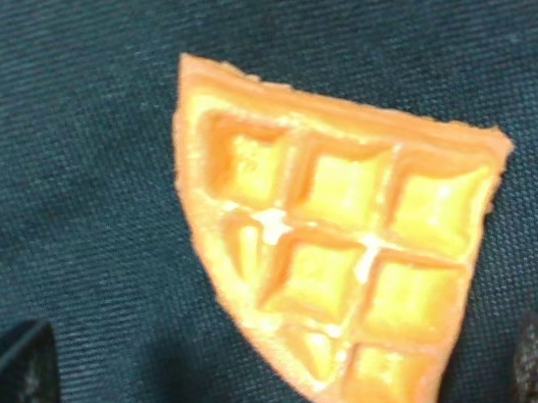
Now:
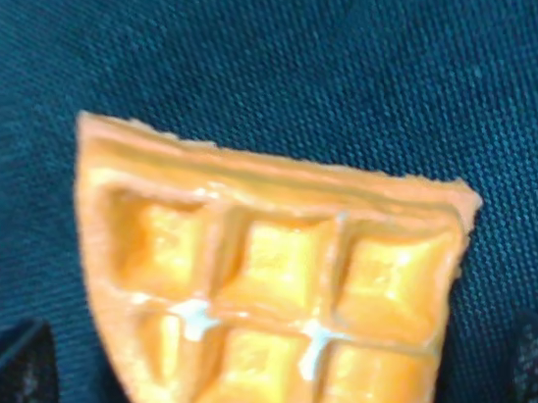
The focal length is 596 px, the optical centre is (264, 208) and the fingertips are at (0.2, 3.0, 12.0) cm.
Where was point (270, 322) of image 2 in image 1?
[334, 232]
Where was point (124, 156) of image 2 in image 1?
[220, 89]
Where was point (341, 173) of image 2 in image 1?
[395, 115]
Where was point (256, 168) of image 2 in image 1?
[325, 106]
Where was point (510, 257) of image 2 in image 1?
[532, 202]
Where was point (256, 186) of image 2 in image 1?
[329, 118]
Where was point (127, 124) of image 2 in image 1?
[219, 65]
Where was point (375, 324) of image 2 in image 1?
[420, 241]
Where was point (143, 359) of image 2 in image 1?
[229, 258]
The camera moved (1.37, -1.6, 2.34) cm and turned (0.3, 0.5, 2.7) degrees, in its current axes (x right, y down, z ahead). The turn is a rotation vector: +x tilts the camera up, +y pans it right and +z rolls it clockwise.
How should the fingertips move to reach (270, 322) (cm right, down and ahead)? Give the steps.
Match in image 1: (334, 232)
Lens distortion: small
With the camera's turn undone = (334, 232) rotated by (-0.3, -0.5, -2.7) degrees = (330, 232)
Shift in y = 232 - 322 = -90 px
Pixels from centre = 232 - 208 = 24 px
Depth = (focal length * move down - pixels from centre * move ahead) / shift = (596 * (-1.6) - 24 * 2.34) / (-90) = (-953.6 - 56.16) / (-90) = -1009.76 / (-90) = 11.2 cm
Right of the camera = (x - centre x) * depth / focal length = (270 - 264) * 11.2 / 596 = 0.1 cm
Down from the camera = (y - centre y) * depth / focal length = (322 - 208) * 11.2 / 596 = 2.1 cm
Offset = (right, down, depth) - fingertips = (0.1, 2.1, 11.2) - (0.2, 3.0, 12.0) = (-0.1, -0.9, -0.8) cm
Is that point where the fingertips would close? maybe
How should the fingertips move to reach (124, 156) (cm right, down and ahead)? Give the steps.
Match in image 1: (220, 89)
Lens distortion: small
With the camera's turn undone = (220, 89) rotated by (-0.3, -0.5, -2.7) degrees = (209, 94)
Shift in x = 209 - 124 = 85 px
Pixels from centre = 209 - 264 = -55 px
Depth = (focal length * move right - pixels from centre * move ahead) / shift = (596 * 1.37 - (-55) * 2.34) / 85 = (816.52 - (-128.7)) / 85 = 945.22 / 85 = 11.1 cm
Right of the camera = (x - centre x) * depth / focal length = (124 - 264) * 11.1 / 596 = -2.6 cm
Down from the camera = (y - centre y) * depth / focal length = (156 - 208) * 11.1 / 596 = -1.0 cm
Offset = (right, down, depth) - fingertips = (-2.6, -1.0, 11.1) - (0.2, 3.0, 12.0) = (-2.8, -4.0, -0.9) cm
Is that point where the fingertips would close? no
